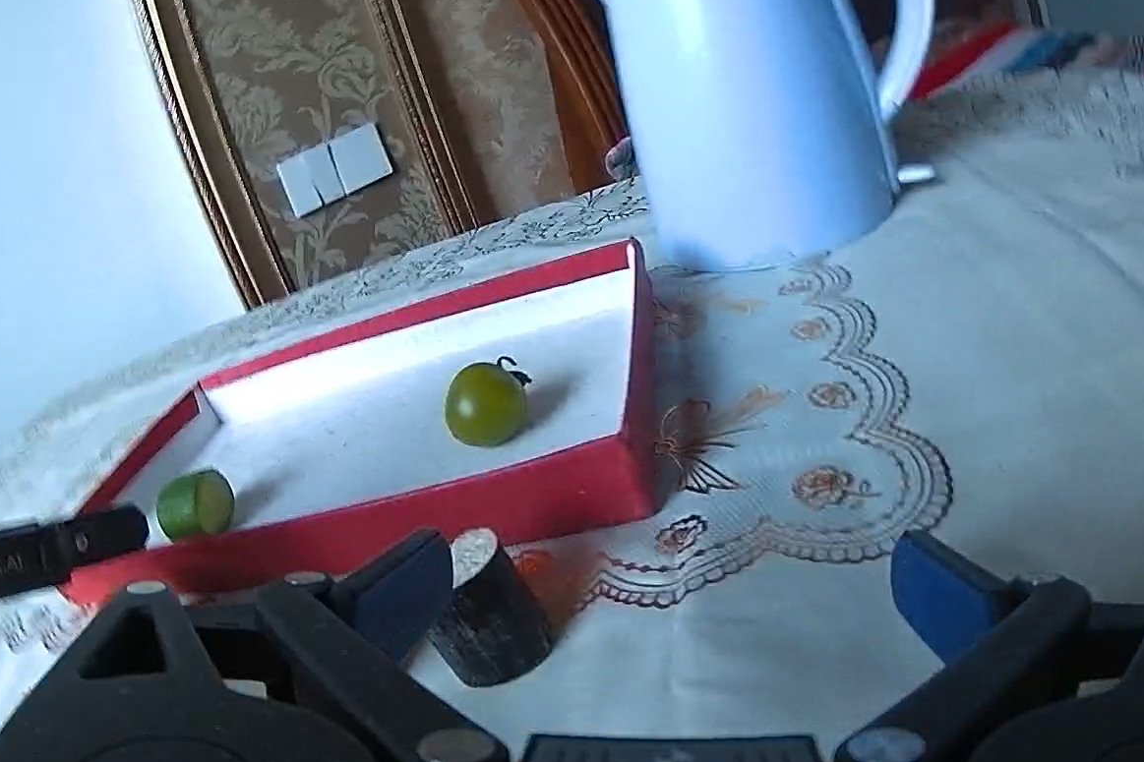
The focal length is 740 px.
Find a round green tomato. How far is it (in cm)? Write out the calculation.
Location: (488, 399)
Opposite edges: (482, 445), (490, 363)
Apparent span = sqrt((490 - 482)^2 + (445 - 363)^2) = 82 px
Actual span: about 3.4 cm
Depth = focal length * actual span / apparent span = 740 * 3.4 / 82 = 30.7 cm
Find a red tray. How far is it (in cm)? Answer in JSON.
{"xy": [335, 448], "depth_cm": 34.4}
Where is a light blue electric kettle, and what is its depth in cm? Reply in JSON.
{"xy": [755, 102], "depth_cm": 37.2}
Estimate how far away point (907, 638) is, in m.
0.161
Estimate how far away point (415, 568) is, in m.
0.113
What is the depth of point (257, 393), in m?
0.416
